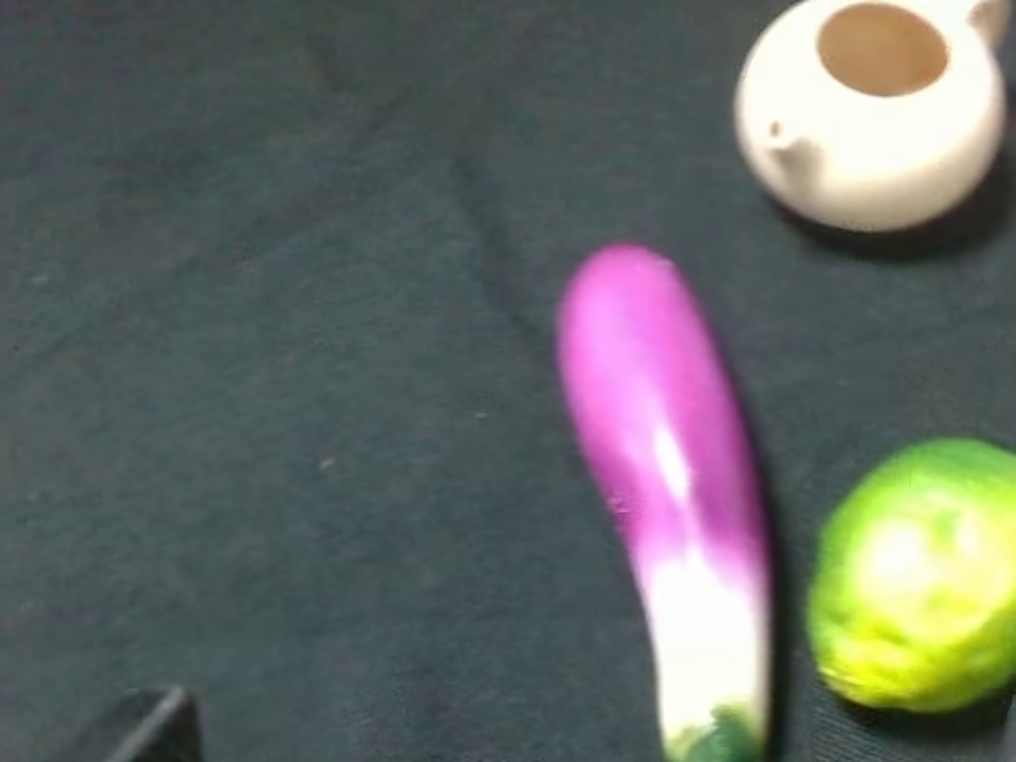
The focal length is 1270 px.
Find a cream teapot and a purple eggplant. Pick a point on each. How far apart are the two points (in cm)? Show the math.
Cream teapot: at (878, 108), depth ≈ 41.9 cm
Purple eggplant: at (674, 515), depth ≈ 36.4 cm
Difference in the image plane ≈ 14.9 cm
Depth difference = 41.9 - 36.4 = 5.5 cm
Total distance = sqrt(difference in the image plane^2 + depth difference^2) = sqrt(14.9^2 + 5.5^2) = 15.9 cm
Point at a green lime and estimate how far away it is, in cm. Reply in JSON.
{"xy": [945, 567], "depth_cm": 33.2}
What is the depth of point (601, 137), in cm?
48.8
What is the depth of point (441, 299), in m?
0.450
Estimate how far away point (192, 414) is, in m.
0.427
